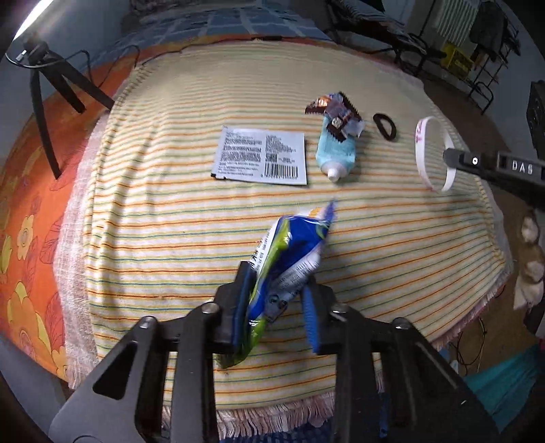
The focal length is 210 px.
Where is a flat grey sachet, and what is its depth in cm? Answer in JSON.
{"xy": [261, 155], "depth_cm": 17.6}
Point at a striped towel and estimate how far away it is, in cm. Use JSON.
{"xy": [170, 239], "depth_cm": 13.8}
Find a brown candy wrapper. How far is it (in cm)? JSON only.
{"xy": [336, 112], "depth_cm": 16.5}
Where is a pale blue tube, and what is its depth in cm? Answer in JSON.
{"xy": [336, 150], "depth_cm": 17.1}
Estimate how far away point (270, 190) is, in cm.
16.4
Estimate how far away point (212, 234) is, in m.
0.144
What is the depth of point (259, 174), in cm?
16.8
